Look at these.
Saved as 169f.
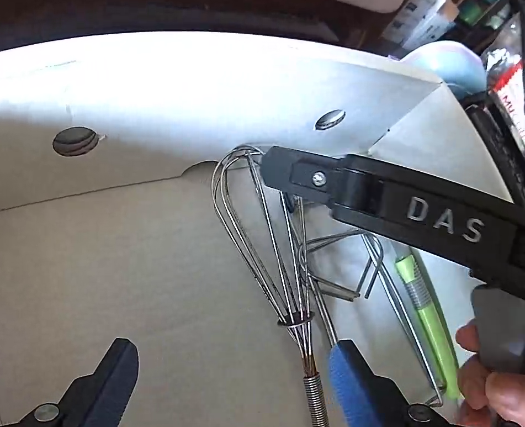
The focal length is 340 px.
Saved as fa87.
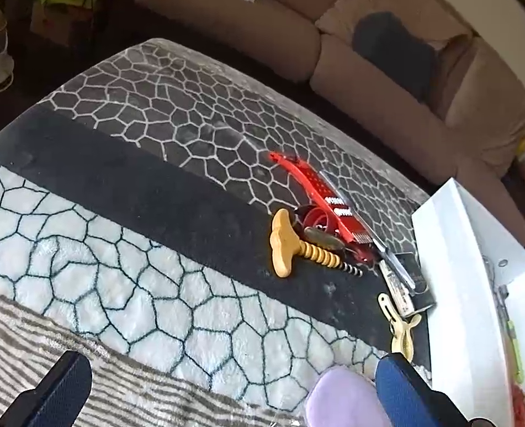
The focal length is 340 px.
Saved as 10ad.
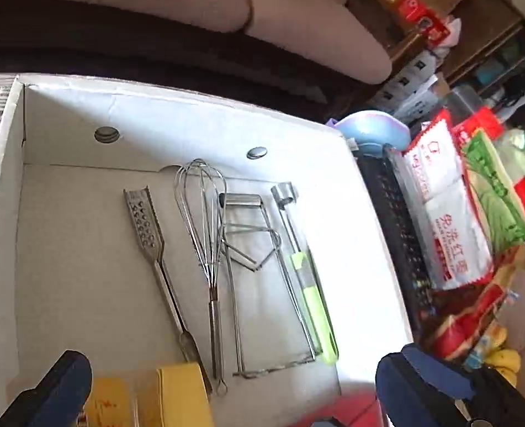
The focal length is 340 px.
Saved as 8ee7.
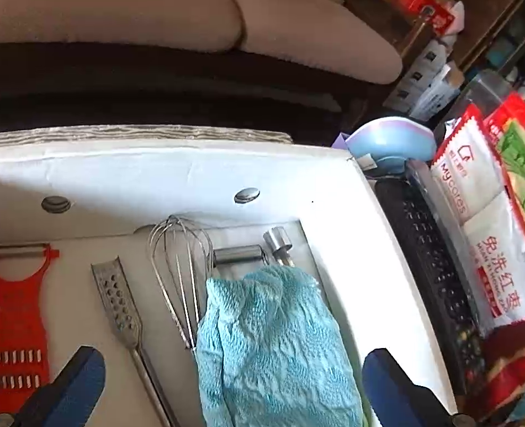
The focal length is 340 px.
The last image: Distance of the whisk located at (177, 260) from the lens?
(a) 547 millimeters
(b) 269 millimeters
(b)
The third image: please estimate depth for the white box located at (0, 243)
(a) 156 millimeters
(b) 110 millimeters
(a)
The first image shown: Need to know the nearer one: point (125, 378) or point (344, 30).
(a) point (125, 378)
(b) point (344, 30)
(a)
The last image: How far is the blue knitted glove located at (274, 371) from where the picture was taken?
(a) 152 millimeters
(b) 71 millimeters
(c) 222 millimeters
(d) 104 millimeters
(c)
